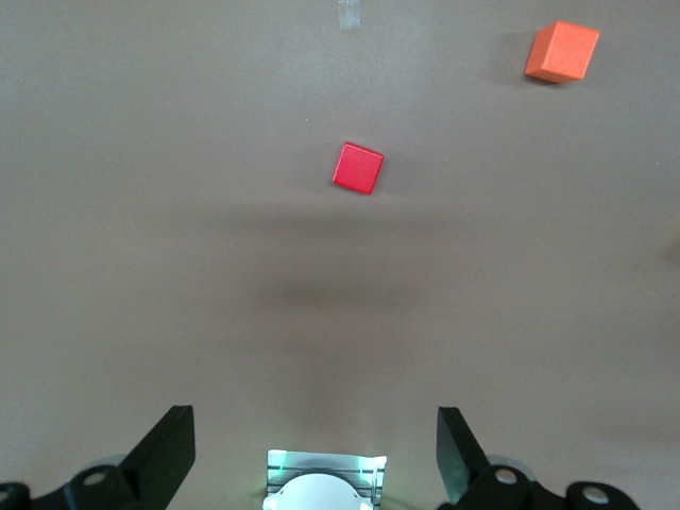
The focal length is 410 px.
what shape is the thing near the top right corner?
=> it's shaped like a cube.
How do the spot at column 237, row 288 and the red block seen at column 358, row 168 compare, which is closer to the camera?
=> The red block seen at column 358, row 168.
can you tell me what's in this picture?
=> a red block and an orange block sit on a plain greyish surface, with a gripper's two dark fingers and a shiny silver and white part showing at the bottom.
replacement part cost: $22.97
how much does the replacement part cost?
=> the replacement part costs $22.97.
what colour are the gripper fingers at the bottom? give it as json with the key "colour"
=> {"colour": "black"}
